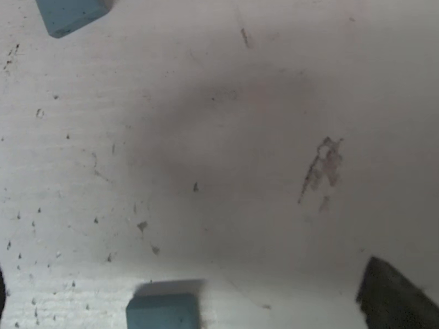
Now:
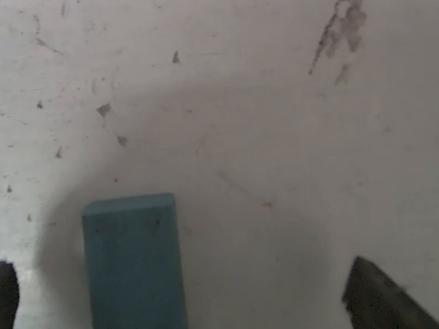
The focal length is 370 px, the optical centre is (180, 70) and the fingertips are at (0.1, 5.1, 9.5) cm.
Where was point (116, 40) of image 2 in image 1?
[151, 173]
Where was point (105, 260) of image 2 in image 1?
out of view
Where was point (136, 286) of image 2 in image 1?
out of view
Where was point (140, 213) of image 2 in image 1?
[169, 308]
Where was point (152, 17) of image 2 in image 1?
[177, 156]
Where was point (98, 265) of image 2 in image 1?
out of view
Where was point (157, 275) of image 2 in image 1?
out of view
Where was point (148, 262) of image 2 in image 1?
out of view
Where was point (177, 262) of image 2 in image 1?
out of view
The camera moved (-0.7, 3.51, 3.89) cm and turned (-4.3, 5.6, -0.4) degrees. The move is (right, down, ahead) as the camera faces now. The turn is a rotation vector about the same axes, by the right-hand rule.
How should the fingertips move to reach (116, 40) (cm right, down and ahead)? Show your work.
Same point in image 1: (151, 173)
Lens distortion: small, but non-square pixels can throw off triangulation
Depth by eye ≈ 10.9 cm
Right of the camera = (x − centre x) × depth ÷ focal length = (116 − 180) × 10.9 ÷ 370 = -1.9 cm
Down from the camera = (y − centre y) × depth ÷ focal length = (40 − 70) × 10.9 ÷ 370 = -0.9 cm
Offset = (right, down, depth) − fingertips = (-1.9, -0.9, 10.9) − (0.1, 5.1, 9.5) = (-2.0, -6.0, 1.4) cm
If I closed now, would that point be between the fingertips? no
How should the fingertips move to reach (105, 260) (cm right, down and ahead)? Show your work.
Same point in image 1: out of view, so can't triangulate
Depth by eye ≈ 9.6 cm
Right of the camera ≈ -2.0 cm
Down from the camera ≈ 4.6 cm
Offset = (right, down, depth) − fingertips = (-2.0, 4.6, 9.6) − (0.1, 5.1, 9.5) = (-2.1, -0.5, 0.1) cm
If I closed now, would that point be between the fingertips? maybe
